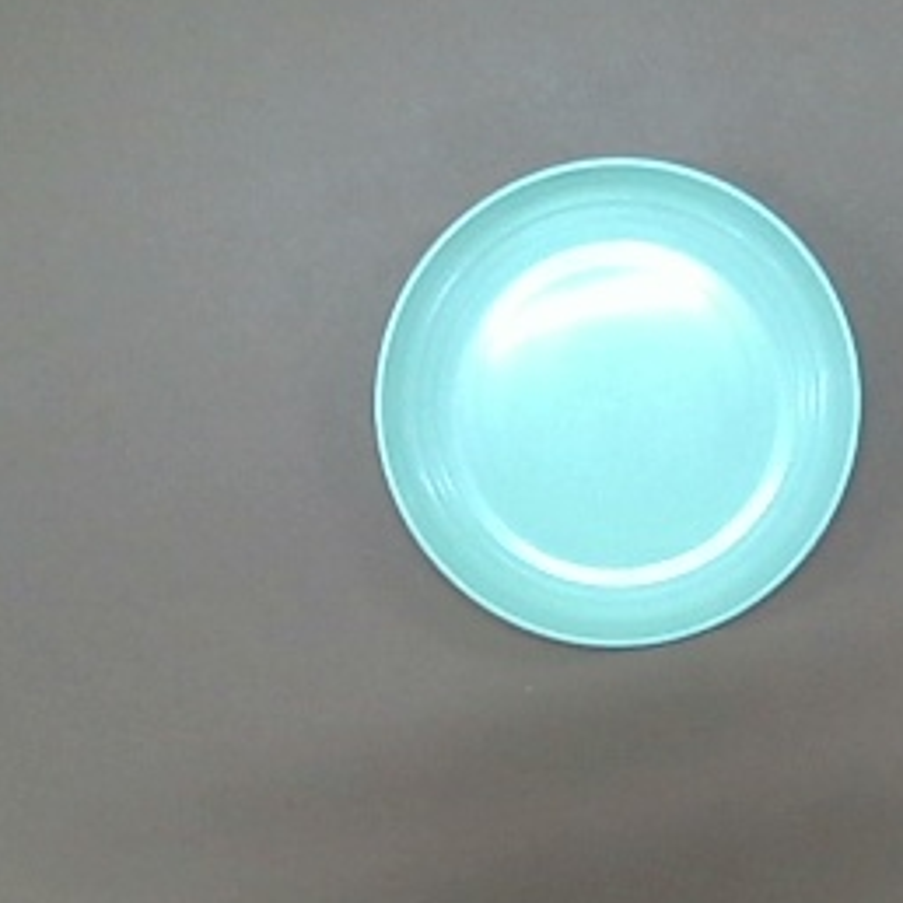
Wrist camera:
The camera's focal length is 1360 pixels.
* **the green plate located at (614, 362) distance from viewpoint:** 56.8 cm
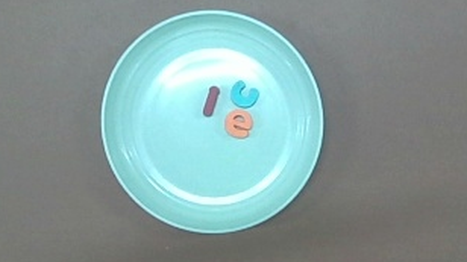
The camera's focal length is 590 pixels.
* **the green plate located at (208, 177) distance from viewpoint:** 54.7 cm
